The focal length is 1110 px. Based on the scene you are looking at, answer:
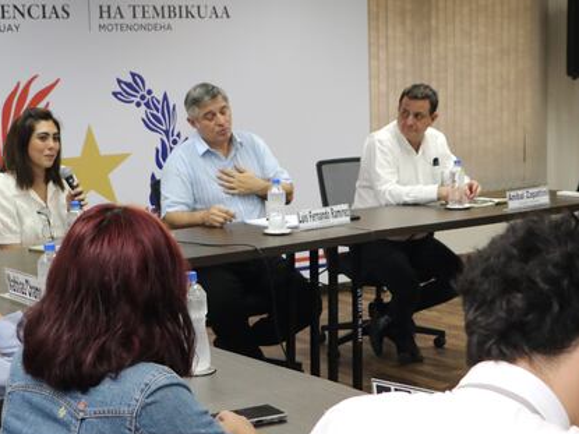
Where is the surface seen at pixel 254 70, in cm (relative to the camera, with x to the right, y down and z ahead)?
(-20, -84, 638)

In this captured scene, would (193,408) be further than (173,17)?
No

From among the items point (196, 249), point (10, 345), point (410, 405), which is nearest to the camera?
point (410, 405)

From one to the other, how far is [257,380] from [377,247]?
110 inches

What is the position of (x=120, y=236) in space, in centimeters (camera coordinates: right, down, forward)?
(-24, 3, 159)

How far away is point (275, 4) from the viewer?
6445mm

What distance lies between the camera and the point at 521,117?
804 cm

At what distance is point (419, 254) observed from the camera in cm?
517

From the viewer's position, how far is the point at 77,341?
1554 millimetres

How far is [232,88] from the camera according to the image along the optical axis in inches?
247

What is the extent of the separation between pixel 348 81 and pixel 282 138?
2.08 ft

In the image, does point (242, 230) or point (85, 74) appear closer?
point (242, 230)

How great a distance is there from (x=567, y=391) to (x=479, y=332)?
0.11 m

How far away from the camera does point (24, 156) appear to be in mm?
4314

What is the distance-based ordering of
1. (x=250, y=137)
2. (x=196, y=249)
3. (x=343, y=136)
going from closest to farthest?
(x=196, y=249) < (x=250, y=137) < (x=343, y=136)

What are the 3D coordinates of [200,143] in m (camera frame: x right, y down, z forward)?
(-0.37, -0.31, 4.62)

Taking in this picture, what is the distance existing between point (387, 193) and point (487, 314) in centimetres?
393

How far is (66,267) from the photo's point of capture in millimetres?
1589

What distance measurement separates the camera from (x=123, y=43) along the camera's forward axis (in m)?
5.91

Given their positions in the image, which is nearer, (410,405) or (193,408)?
(410,405)

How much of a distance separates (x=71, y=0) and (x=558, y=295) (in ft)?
16.2

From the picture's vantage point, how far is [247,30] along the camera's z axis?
634 centimetres

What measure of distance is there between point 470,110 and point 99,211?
20.5 ft
